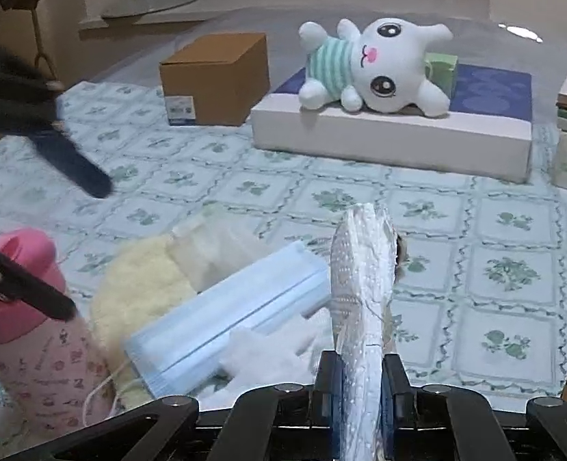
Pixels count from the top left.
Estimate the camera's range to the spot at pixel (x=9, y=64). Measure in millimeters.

241 mm.

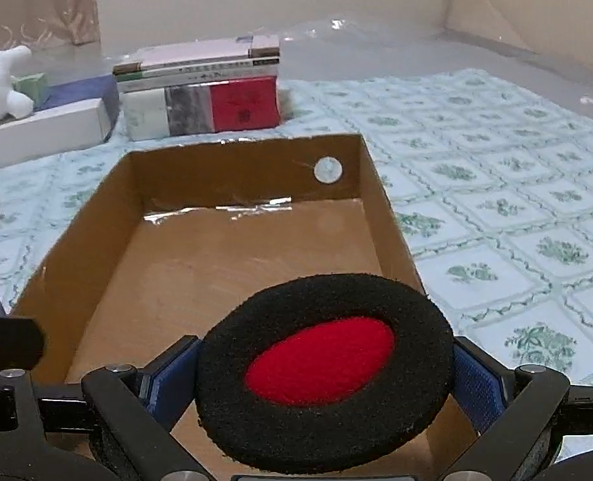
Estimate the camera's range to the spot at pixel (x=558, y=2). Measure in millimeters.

1084 mm.

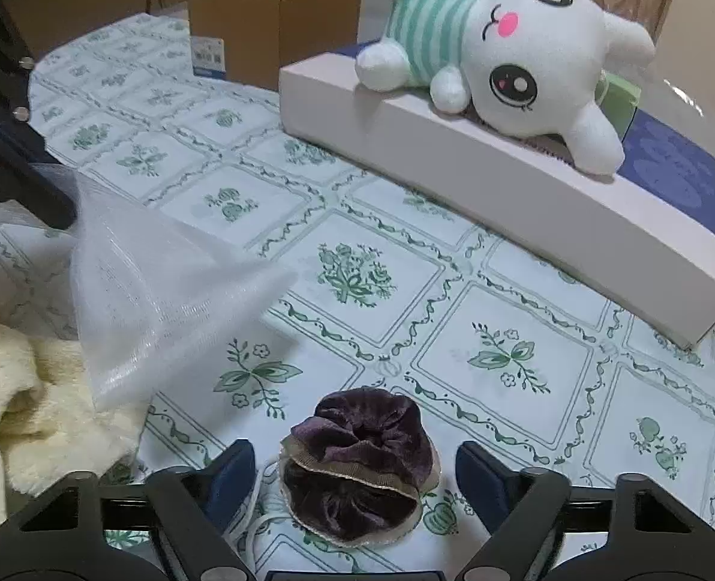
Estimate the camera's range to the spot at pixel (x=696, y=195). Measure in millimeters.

270 mm.

